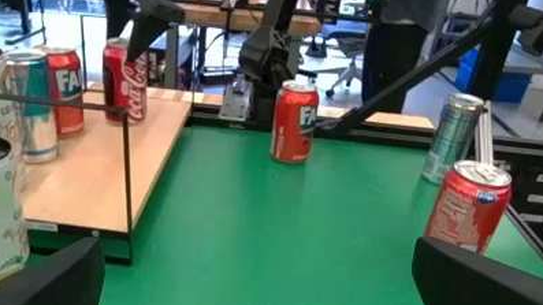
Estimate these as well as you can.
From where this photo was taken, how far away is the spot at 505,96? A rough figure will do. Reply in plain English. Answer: Depth: 387 cm.
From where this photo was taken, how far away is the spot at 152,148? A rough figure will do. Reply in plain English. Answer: Depth: 61 cm.
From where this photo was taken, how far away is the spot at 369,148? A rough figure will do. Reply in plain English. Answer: Depth: 82 cm.
